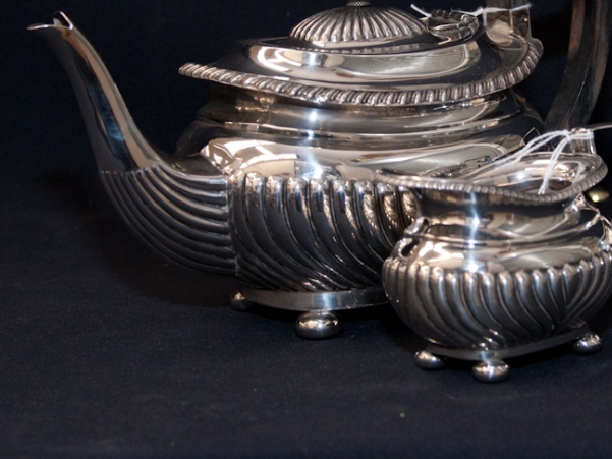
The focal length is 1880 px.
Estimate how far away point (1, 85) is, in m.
1.131
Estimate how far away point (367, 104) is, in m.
0.841
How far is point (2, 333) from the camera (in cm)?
88.5
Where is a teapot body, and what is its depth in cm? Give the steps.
Location: (326, 207)
Opposite edges: (231, 219), (537, 115)
Apparent size = √((537 - 231)² + (219 - 115)²) = 323 px
Actual size ≈ 14.6 cm
Depth = focal length × actual size / apparent size = 1880 × 14.6 / 323 = 85.0 cm
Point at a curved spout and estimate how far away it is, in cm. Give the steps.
Location: (143, 169)
Opposite edges: (43, 24), (224, 273)
Apparent size = √((224 - 43)² + (273 - 24)²) = 308 px
Actual size ≈ 13.8 cm
Depth = focal length × actual size / apparent size = 1880 × 13.8 / 308 = 84.2 cm
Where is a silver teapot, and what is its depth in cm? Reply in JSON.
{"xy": [340, 118], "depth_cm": 84.8}
